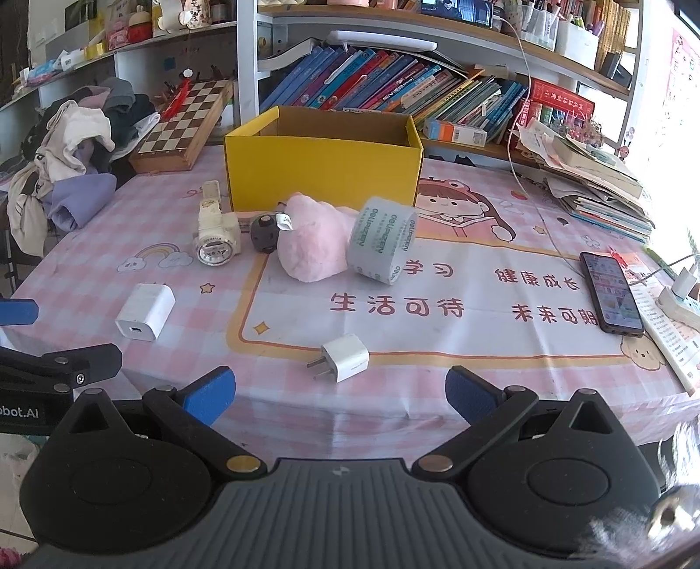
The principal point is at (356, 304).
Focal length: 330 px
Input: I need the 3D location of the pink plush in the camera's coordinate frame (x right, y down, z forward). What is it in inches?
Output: (-0.9, -1.6, 11.4)
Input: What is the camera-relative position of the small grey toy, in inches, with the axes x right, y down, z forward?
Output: (-3.2, -2.7, 13.8)
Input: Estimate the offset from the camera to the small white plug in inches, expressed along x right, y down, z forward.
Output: (0.1, 2.1, 9.3)
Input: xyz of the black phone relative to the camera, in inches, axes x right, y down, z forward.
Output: (14.5, 0.1, 12.9)
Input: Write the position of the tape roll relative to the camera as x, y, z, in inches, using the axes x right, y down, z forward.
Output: (1.5, -1.6, 11.4)
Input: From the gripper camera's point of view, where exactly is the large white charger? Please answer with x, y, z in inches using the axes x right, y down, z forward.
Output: (-6.8, 0.7, 10.1)
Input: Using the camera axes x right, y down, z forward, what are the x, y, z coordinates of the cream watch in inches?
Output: (-4.8, -2.1, 12.2)
